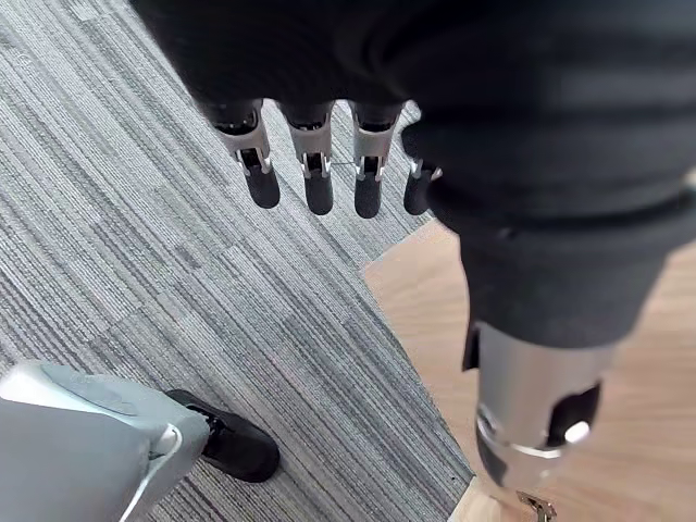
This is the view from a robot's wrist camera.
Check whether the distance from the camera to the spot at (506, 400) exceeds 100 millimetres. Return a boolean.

false

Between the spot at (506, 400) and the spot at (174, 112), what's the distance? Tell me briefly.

About 681 millimetres.

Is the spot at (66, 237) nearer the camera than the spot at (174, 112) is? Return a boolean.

true

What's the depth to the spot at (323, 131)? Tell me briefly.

Roughly 137 millimetres from the viewpoint.

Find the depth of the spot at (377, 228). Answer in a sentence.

It's 659 millimetres away.

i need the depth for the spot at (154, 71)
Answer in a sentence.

The depth is 577 millimetres.

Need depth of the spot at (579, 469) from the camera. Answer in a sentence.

I'd estimate 348 millimetres.

